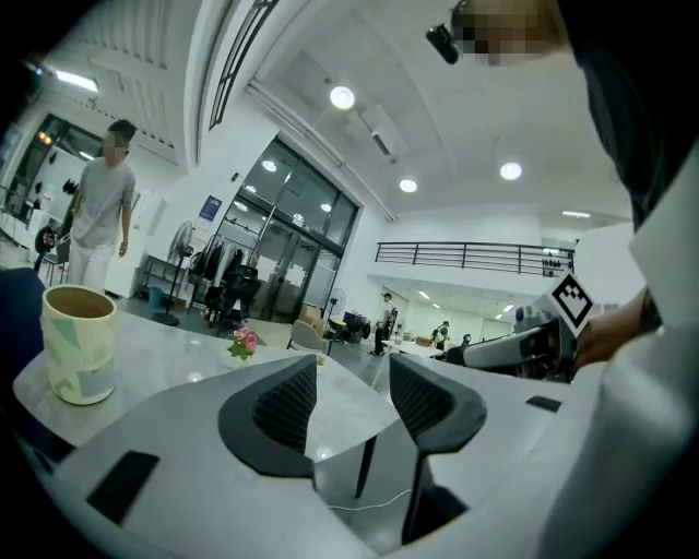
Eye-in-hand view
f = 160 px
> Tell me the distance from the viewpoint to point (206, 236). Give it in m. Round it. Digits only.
2.5
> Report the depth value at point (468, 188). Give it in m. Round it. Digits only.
4.4
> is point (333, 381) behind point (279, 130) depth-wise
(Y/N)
N.
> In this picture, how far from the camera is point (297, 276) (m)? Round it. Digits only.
4.4
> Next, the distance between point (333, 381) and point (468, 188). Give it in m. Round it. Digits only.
6.3
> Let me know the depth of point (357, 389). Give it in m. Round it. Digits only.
0.7
